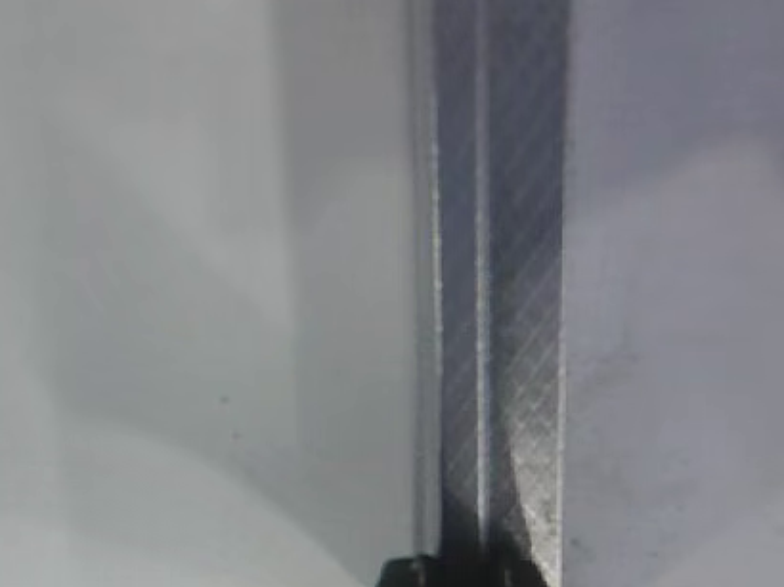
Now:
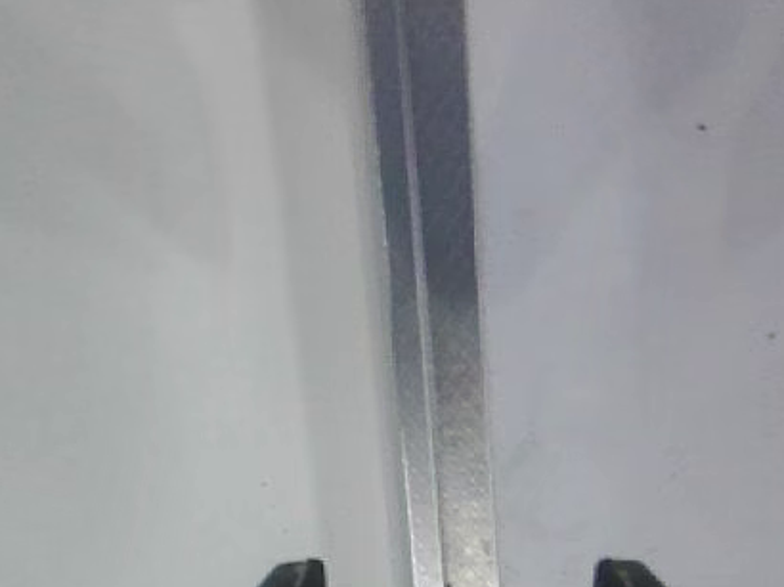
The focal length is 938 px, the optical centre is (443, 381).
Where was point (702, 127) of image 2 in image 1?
out of view
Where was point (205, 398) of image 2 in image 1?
[147, 259]
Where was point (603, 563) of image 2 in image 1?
on the gripper
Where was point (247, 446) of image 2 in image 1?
[207, 337]
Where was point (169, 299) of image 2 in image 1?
[97, 97]
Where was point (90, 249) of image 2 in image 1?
out of view
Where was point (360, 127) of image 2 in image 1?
out of view
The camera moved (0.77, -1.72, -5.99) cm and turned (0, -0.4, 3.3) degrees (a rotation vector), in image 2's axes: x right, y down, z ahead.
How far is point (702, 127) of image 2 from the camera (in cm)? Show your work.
Same point in image 1: out of view, so can't triangulate
Depth by eye ≈ 17.5 cm
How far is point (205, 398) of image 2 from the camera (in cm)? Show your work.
Same point in image 1: (147, 259)
Lens distortion: small
Corrected for the turn = (147, 259) rotated by (0, 0.4, -3.3) degrees = (148, 276)
Shift in y = 276 - 398 = -122 px
Pixels from centre = 276 - 381 = -105 px
Depth = (focal length * move down - pixels from centre * move ahead) / shift = (938 * (-1.72) - (-105) * (-5.99)) / (-122) = (-1613.36 - 628.95) / (-122) = -2242.31 / (-122) = 18.4 cm
